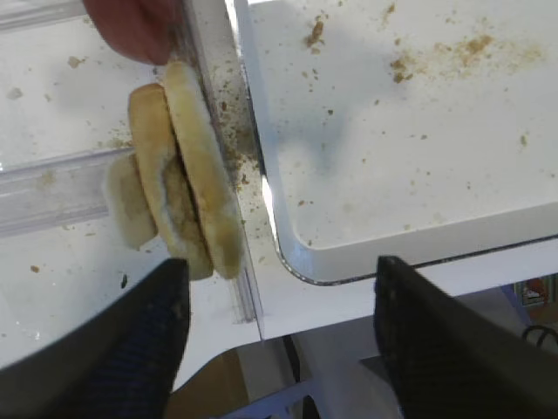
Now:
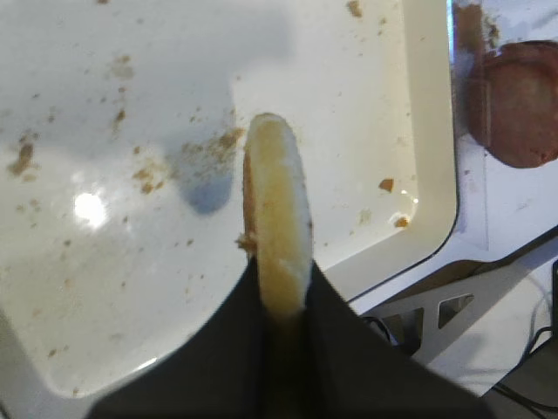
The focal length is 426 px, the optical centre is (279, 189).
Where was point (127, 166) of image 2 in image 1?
[389, 54]
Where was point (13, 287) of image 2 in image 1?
[285, 141]
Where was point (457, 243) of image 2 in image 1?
out of view
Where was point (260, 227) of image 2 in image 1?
moved
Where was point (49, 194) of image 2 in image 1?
[327, 67]
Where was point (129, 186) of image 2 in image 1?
[386, 73]
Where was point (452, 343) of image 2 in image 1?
out of view
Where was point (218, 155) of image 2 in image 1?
[466, 59]
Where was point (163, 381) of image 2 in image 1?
on the gripper
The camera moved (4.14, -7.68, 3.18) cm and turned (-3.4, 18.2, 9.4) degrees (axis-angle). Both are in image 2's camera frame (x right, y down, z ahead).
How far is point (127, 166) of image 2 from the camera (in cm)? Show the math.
Same point in image 1: (389, 54)
Lens distortion: small
Corrected for the turn = (389, 54) rotated by (3.4, -18.2, -9.4) degrees = (227, 24)
Disparity in y = 24 - 166 = -142 px
Pixels from centre = 24 - 189 = -165 px
Depth = (focal length × move down - pixels from centre × move ahead) / disparity = (426 × (-7.68) - (-165) × 3.18) / (-142) = (-3271.68 - (-524.7)) / (-142) = -2746.98 / (-142) = 19.3 cm
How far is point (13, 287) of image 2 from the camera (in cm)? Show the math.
Same point in image 1: (285, 141)
Lens distortion: small
Corrected for the turn = (285, 141) rotated by (3.4, -18.2, -9.4) degrees = (135, 123)
Disparity in y = 123 - 287 = -164 px
Pixels from centre = 123 - 189 = -66 px
Depth = (focal length × move down - pixels from centre × move ahead) / disparity = (426 × (-7.68) - (-66) × 3.18) / (-164) = (-3271.68 - (-209.88)) / (-164) = -3061.8 / (-164) = 18.7 cm
